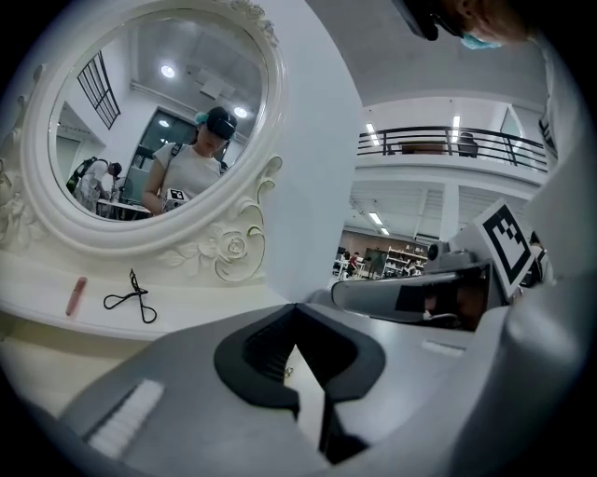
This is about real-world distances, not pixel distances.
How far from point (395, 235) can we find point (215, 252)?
16.375 feet

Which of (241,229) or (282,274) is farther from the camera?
(282,274)

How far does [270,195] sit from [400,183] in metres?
2.823

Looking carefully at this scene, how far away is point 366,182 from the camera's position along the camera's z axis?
8.371 feet

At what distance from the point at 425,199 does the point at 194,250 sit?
12.232 feet

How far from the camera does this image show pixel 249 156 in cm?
25.5

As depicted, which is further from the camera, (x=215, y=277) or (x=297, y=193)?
(x=297, y=193)

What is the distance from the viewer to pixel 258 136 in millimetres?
259

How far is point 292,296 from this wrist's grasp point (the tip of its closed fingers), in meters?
0.438

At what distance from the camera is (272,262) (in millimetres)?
414

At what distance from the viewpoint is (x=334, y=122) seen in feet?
1.676

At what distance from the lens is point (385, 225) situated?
393.2 cm

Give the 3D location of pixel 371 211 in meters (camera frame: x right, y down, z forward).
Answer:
(2.138, -0.733, 3.700)

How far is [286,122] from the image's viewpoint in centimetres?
34.2

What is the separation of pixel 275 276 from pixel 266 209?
0.210 metres

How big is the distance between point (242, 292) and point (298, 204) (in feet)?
1.009

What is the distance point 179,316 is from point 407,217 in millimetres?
4580

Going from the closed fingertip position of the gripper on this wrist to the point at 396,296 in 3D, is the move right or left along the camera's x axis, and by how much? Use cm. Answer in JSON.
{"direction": "right", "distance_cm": 6.4}

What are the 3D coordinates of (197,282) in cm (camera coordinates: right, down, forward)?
(-19.7, 9.2, 23.7)

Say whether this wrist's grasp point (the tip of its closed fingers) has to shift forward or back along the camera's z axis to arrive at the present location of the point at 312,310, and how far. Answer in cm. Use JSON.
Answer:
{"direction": "back", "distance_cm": 1.9}

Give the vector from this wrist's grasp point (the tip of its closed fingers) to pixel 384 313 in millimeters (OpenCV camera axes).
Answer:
(58, 4, -23)

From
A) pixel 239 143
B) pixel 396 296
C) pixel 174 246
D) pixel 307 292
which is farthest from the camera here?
pixel 307 292

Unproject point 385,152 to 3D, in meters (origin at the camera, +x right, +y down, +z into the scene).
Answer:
(1.848, -1.757, 2.378)

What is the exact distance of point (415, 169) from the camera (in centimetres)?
183.8

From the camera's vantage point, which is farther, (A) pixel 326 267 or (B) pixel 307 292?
(A) pixel 326 267

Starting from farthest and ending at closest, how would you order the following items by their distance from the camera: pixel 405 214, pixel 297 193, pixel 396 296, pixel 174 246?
pixel 405 214 > pixel 297 193 > pixel 174 246 > pixel 396 296

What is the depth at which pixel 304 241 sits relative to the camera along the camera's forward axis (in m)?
0.508
